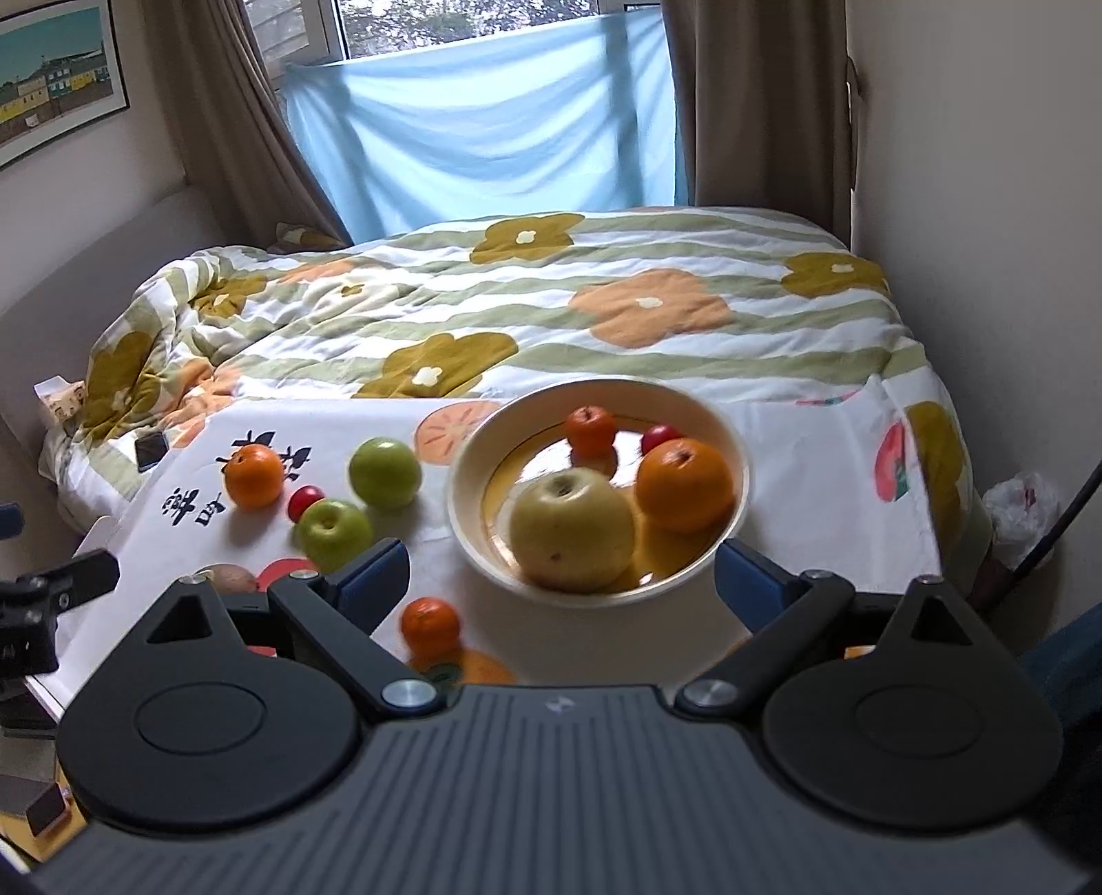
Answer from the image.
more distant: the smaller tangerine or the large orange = The smaller tangerine.
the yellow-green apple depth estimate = 26 cm.
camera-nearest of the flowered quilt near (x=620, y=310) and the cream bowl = The cream bowl.
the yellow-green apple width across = 7 cm.
